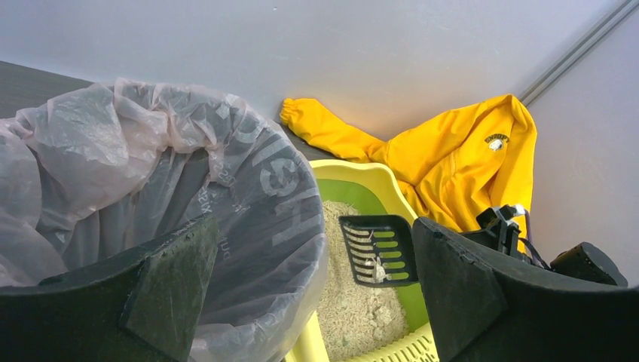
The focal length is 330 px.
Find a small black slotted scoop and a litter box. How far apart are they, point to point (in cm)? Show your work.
Small black slotted scoop: pixel (378, 239), depth ≈ 44.2 cm
Litter box: pixel (360, 185), depth ≈ 59.2 cm
Gap across the image ≈ 7.3 cm
Depth gap = 59.2 - 44.2 = 15.0 cm
Straight-line distance = √(gap across the image² + depth gap²) = √(7.3² + 15.0²) = 16.7 cm
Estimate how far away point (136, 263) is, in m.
0.087
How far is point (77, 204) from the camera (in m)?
0.253
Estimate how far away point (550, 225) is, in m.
0.784
